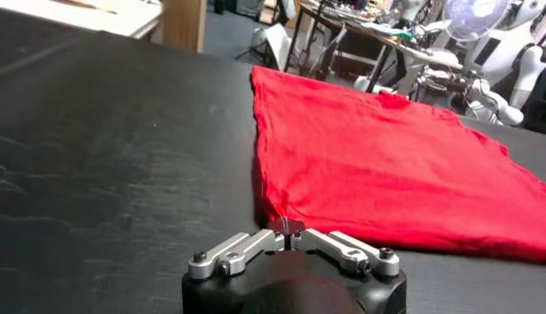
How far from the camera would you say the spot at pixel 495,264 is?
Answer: 10.9 in
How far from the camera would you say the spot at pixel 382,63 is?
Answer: 95.1 in
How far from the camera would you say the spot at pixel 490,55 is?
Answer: 69.0 in
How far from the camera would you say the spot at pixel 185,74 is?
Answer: 18.0 in
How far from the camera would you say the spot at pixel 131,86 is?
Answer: 14.9 in
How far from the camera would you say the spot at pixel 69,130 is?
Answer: 10.8 in
